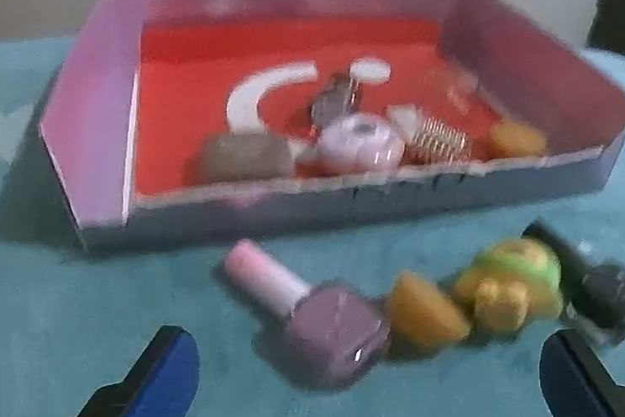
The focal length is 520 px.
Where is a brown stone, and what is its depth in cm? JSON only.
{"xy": [246, 155], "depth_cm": 26.1}
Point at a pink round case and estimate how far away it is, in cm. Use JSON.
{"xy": [357, 146], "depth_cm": 27.5}
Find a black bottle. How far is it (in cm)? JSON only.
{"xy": [605, 292], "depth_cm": 22.2}
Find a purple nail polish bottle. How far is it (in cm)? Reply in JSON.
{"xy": [308, 315], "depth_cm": 19.3}
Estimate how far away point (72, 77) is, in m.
0.225
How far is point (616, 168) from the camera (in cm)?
35.1
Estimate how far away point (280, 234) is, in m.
0.250
